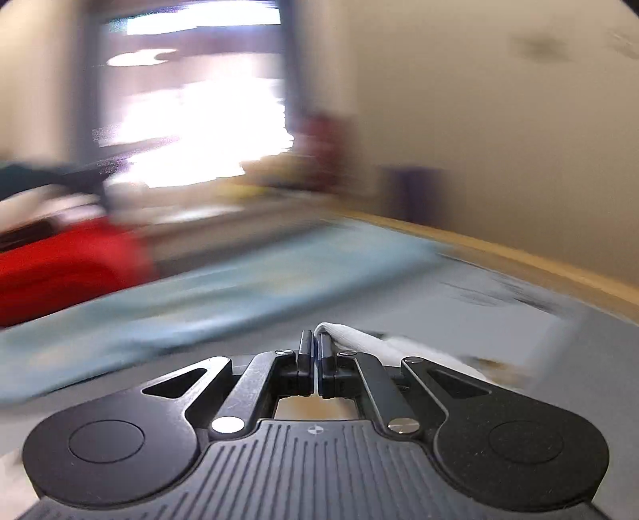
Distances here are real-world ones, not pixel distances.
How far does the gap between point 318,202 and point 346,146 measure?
0.305m

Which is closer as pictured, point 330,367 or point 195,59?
point 330,367

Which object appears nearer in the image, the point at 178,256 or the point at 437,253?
the point at 437,253

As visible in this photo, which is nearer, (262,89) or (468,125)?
(468,125)

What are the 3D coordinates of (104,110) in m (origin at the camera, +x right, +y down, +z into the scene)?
(-1.344, -1.020, 1.374)

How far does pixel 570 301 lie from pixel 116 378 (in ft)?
2.736

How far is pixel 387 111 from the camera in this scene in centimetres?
121.2

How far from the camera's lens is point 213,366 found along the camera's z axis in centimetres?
8.3

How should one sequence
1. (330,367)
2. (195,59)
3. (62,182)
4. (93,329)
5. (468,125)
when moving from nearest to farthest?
(330,367)
(93,329)
(62,182)
(468,125)
(195,59)

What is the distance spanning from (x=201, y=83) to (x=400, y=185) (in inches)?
62.66

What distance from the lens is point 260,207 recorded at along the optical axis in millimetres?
1243

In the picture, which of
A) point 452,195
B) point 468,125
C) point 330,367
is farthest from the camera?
point 452,195

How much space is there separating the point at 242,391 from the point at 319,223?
124.7cm

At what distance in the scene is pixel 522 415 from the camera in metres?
0.052

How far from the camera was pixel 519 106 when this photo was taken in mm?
736

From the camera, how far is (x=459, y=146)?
100.9cm

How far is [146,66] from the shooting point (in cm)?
151.5

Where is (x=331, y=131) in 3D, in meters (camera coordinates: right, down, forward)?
(0.078, -0.635, 1.282)

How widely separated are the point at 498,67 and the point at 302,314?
1063 millimetres

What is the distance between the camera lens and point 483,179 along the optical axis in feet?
3.188

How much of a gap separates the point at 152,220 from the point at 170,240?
132 millimetres

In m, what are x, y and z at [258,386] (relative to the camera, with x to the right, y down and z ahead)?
(-0.015, 0.031, 0.075)

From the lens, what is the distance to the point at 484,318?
433 millimetres
